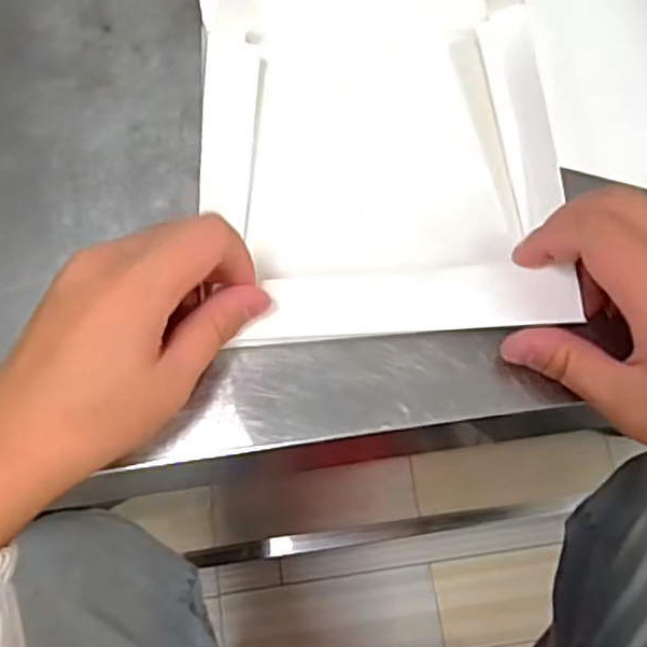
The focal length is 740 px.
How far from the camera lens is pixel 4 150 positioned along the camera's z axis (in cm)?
39.7

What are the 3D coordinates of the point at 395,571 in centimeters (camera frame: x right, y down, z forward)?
(10.7, 36.6, 109.5)

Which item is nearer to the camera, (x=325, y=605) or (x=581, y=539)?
(x=581, y=539)

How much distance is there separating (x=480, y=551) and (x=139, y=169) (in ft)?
2.748

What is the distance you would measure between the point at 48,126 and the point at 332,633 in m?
0.901

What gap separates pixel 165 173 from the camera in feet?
1.281

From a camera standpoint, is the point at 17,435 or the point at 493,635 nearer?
the point at 17,435

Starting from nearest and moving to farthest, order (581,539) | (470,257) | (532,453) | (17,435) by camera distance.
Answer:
(17,435)
(470,257)
(581,539)
(532,453)

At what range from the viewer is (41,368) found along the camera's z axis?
0.933 ft

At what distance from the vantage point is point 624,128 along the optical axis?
0.381 metres

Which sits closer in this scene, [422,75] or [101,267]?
[101,267]

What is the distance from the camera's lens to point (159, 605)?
0.514 m

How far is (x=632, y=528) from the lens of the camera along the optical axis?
539 mm

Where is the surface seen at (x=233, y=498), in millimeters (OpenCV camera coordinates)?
(-136, 264, 1114)

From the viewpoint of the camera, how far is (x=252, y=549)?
35.88 inches

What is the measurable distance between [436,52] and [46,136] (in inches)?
8.67

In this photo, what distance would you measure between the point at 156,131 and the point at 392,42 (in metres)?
0.142

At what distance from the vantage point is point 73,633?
1.535 feet

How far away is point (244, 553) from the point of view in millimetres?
904

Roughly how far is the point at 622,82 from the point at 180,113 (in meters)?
0.237

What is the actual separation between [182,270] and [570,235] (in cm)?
16.1

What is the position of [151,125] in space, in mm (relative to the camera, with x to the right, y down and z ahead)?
(-94, -108, 401)

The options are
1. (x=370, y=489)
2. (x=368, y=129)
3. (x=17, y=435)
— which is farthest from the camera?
(x=370, y=489)
